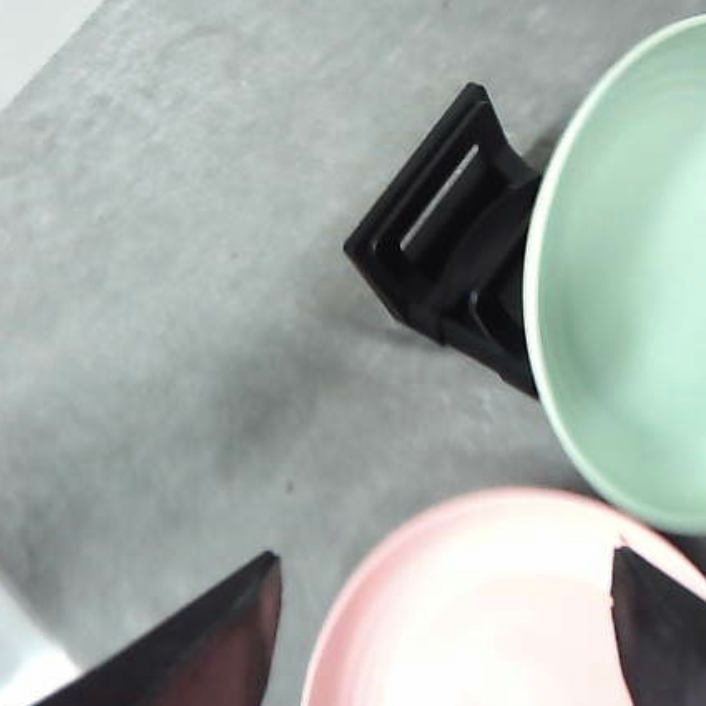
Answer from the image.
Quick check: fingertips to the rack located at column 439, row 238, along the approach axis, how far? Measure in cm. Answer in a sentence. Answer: The gripper's remaining advance to be level with the rack located at column 439, row 238 is 32.2 cm.
